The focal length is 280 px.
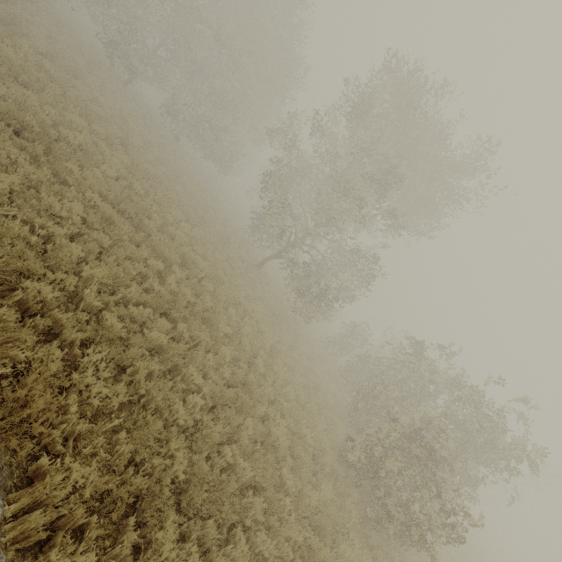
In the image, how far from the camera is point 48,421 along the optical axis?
12.4ft

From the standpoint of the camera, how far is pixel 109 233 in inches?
298

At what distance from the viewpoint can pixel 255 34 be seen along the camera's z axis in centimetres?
2375

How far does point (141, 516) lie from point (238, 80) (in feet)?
99.6

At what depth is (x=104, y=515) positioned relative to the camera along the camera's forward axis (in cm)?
379

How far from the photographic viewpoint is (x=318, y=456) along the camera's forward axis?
9.88m

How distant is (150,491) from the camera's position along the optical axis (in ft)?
13.2

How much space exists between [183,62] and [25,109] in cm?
2066

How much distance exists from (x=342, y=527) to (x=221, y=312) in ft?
23.8

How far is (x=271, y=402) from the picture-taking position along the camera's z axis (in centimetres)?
1009

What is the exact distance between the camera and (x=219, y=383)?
7.79m

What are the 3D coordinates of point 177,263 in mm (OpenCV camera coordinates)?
(-4019, -667, 10945)

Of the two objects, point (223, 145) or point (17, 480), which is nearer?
point (17, 480)

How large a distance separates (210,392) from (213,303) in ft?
12.9

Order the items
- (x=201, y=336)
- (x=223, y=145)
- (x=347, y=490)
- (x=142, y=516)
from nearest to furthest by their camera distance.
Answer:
(x=142, y=516) → (x=201, y=336) → (x=347, y=490) → (x=223, y=145)

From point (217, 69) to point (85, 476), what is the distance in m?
31.2

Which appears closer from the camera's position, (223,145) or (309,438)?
(309,438)

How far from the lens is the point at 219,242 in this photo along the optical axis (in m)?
17.3

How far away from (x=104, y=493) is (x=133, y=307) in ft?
11.9

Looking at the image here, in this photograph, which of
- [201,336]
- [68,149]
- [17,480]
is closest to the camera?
[17,480]

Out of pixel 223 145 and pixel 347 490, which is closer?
pixel 347 490
